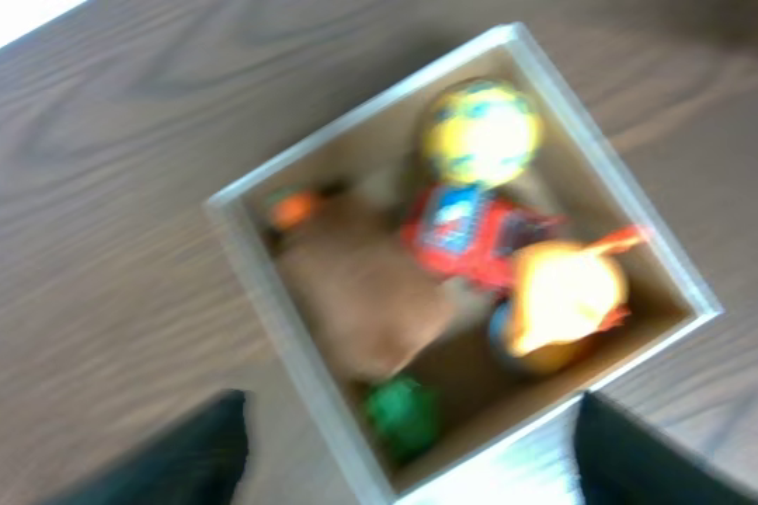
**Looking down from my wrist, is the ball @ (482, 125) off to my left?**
no

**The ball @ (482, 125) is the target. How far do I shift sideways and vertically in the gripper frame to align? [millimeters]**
right 44 millimeters, up 24 millimeters

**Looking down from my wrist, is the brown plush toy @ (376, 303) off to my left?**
yes

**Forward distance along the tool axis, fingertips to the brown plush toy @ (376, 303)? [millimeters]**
133 millimeters

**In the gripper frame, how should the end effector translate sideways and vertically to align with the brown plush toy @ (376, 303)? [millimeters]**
left 14 millimeters, down 57 millimeters

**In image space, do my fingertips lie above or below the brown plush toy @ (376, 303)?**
below

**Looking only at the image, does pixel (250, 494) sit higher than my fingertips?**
no

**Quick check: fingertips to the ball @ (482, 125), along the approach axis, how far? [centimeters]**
19.1 centimeters

